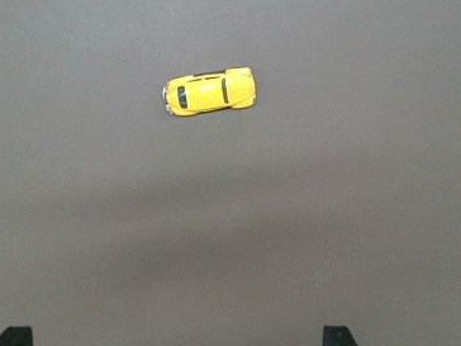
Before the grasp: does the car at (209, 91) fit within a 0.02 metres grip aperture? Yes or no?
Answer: No.
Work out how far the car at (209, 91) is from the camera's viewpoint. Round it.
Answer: Roughly 22 inches.
